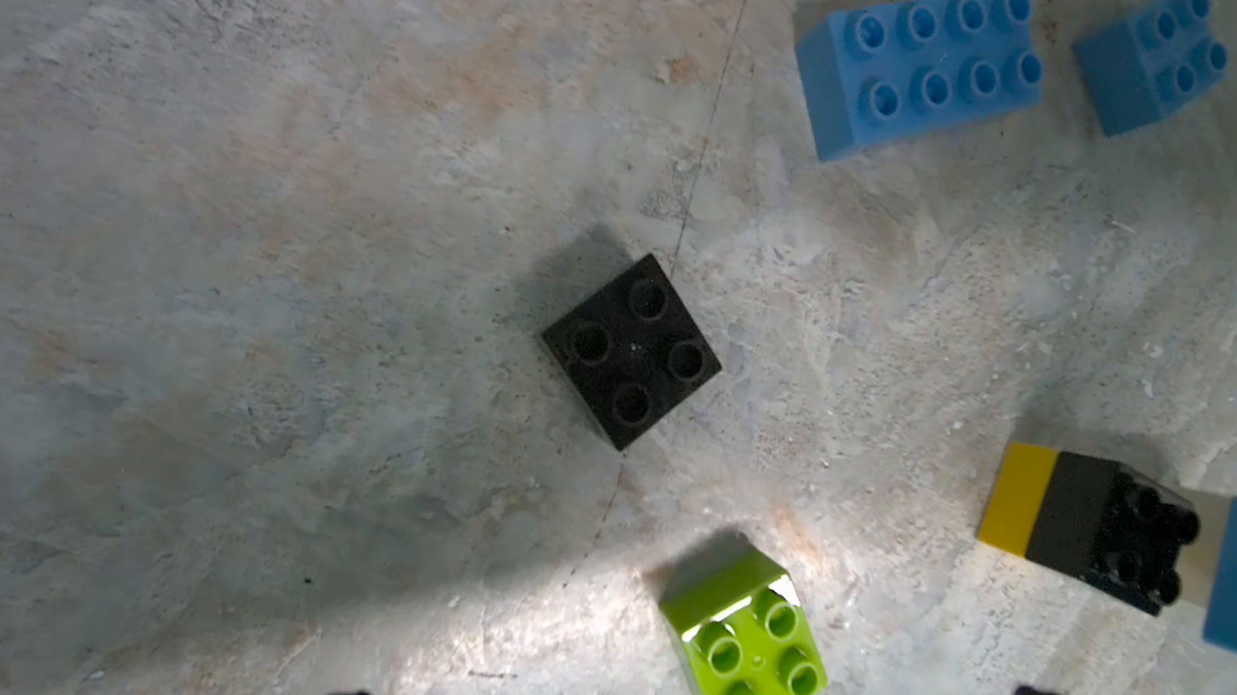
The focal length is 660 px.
Operator: Find the depth of the lime brick located at [753, 660].
Robot: 16.3 centimeters
Operator: Please report the distance between the lens and the long blue brick located at [915, 66].
Robot: 17.5 centimeters
Operator: What's the real length of the long blue brick located at [915, 66], longest dimension?
Robot: 6.7 centimeters
Operator: From the long blue brick located at [915, 66], how far is the lime brick located at [753, 660]?
Robot: 15.0 centimeters
